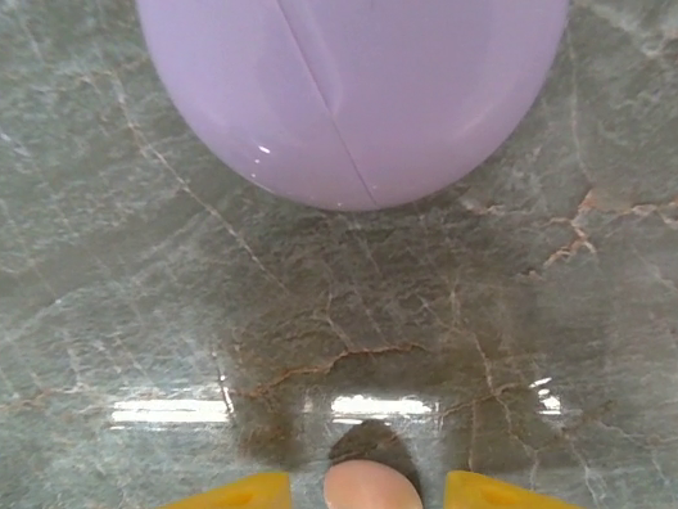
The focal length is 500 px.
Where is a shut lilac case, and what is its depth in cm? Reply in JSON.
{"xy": [348, 90], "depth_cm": 5.6}
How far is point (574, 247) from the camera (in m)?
0.08
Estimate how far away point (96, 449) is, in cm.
10.1
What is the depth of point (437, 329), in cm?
8.7
